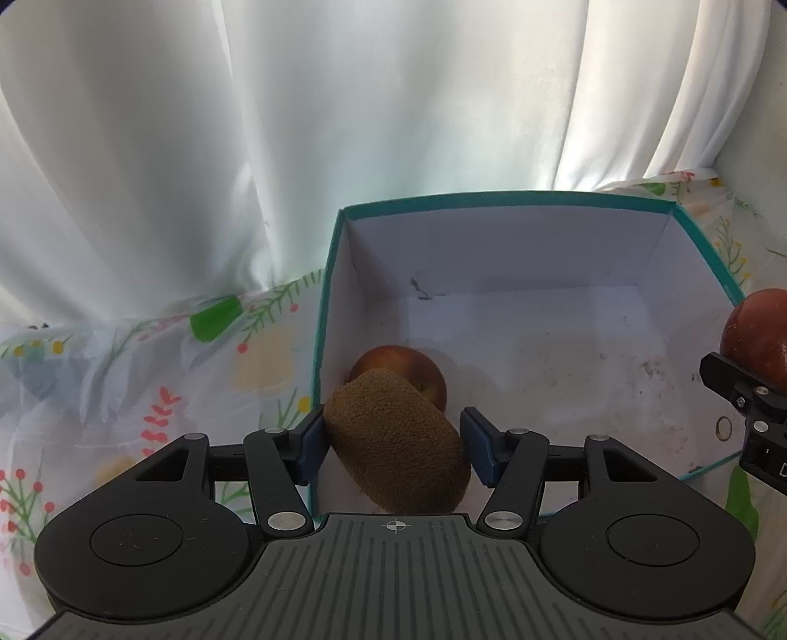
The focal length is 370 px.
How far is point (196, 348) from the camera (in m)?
0.317
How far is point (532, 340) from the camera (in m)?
0.294
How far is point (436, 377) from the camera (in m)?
0.239
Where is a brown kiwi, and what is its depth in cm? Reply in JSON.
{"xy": [398, 443], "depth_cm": 11.8}
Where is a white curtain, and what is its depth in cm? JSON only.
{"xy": [344, 99], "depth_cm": 22.8}
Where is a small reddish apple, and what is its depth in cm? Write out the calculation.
Position in the image: (422, 367)
Endpoints: (359, 358), (446, 387)
Size in pixels = sqrt((446 - 359)**2 + (387 - 358)**2) = 92 px
Actual size ~ 6.1 cm
Depth = focal length * actual size / size in pixels = 370 * 6.1 / 92 = 24.5 cm
